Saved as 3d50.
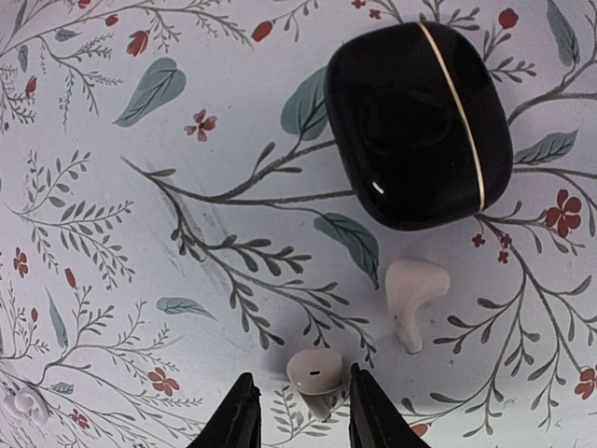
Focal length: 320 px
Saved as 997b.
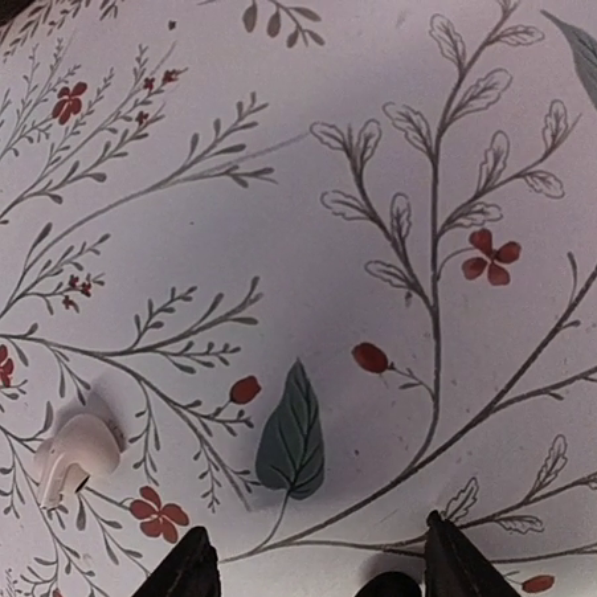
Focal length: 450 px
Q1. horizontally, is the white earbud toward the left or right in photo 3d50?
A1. Right.

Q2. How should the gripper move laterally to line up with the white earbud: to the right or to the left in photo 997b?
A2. Left.

